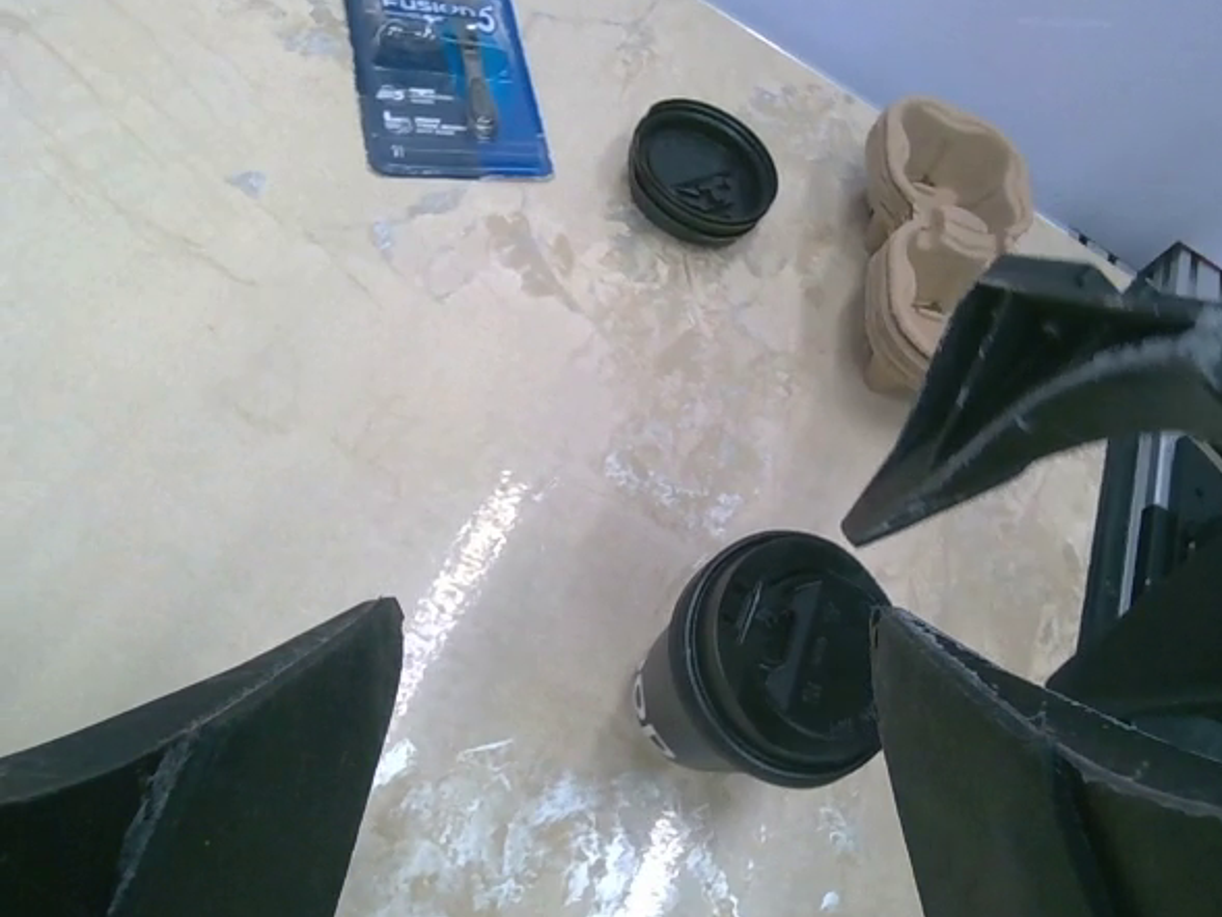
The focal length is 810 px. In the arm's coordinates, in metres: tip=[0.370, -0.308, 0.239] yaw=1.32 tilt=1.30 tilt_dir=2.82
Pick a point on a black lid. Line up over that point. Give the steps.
Black lid: pixel (702, 179)
Spot straight below the gripper: (507, 772)
Gap right in the picture ≈ 0.083 m
Gap up in the picture ≈ 0.344 m
Picture right, in the arm's axes = (cos(yaw), sin(yaw)) = (cos(1.32), sin(1.32)) = (0.248, 0.969)
Picture up, in the arm's axes = (-sin(yaw), cos(yaw)) = (-0.969, 0.248)
Move = gap right · picture right + gap up · picture up = 0.083 · (0.248, 0.969) + 0.344 · (-0.969, 0.248) = (-0.313, 0.166) m
New position = tip + move = (0.370, -0.308) + (-0.313, 0.166) = (0.057, -0.142) m
Length of the move = √((-0.313)² + 0.166²) = 0.354 m
Lined up already (within 0.02 m)? 0.354 ≥ 0.02, so no
